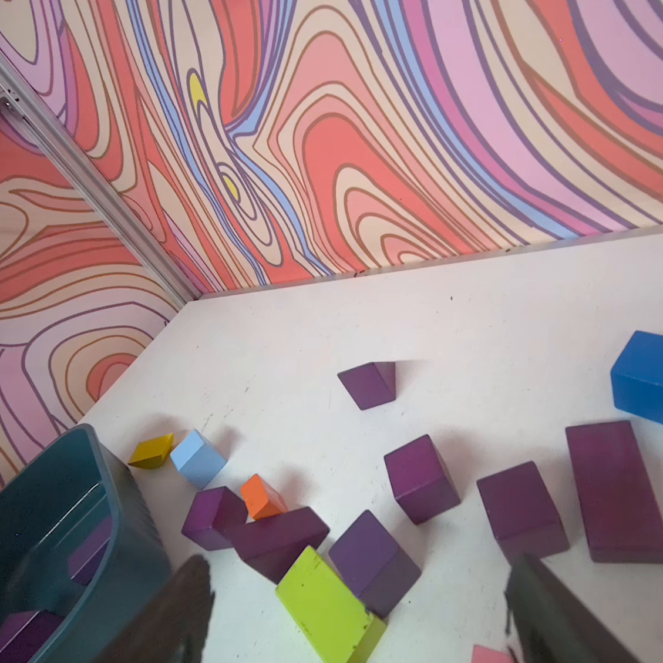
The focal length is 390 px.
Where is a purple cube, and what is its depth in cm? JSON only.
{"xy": [379, 571], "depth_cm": 19.2}
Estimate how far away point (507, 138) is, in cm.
33.3
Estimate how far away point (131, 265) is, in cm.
70.0
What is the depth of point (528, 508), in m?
0.178
